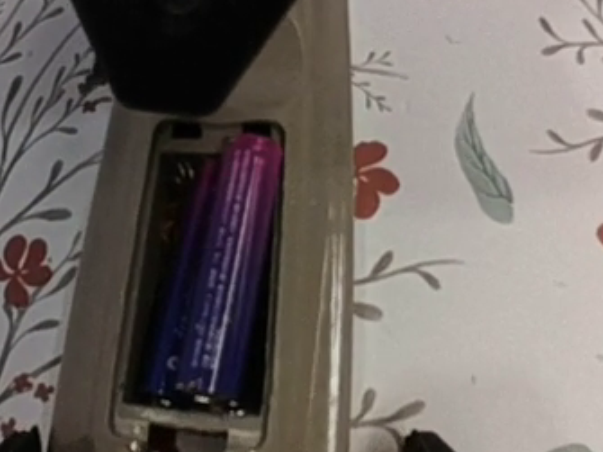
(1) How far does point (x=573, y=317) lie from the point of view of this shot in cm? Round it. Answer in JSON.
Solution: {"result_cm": 12}
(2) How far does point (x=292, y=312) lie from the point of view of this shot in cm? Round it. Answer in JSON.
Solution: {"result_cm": 9}
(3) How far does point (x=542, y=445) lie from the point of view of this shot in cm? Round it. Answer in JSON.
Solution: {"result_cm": 11}
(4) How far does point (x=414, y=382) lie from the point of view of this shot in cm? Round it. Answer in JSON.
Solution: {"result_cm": 11}
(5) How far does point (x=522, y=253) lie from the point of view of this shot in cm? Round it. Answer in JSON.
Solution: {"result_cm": 12}
